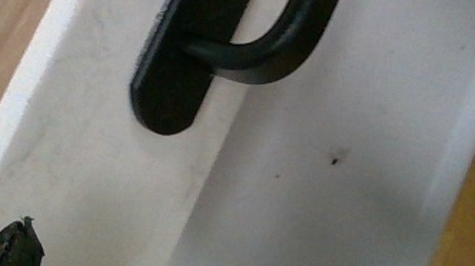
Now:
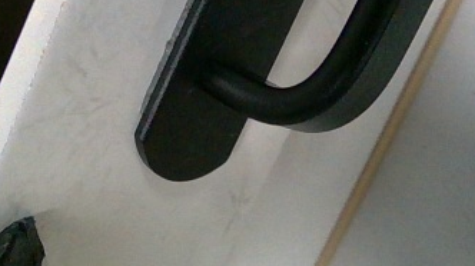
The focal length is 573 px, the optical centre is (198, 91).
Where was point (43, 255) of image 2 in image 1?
on the gripper
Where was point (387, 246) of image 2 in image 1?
hidden
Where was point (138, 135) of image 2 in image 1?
moved
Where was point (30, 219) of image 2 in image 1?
on the gripper
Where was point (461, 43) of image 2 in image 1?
hidden
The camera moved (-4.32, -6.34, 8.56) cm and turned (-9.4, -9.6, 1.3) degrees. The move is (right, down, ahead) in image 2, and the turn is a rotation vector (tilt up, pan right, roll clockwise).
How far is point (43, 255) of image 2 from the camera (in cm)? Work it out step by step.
Same point in image 1: it moves with the camera, so can't triangulate
Depth by eye ≈ 10.2 cm
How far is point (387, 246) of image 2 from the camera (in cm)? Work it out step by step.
Same point in image 1: hidden, so can't triangulate
Depth by eye ≈ 24.6 cm
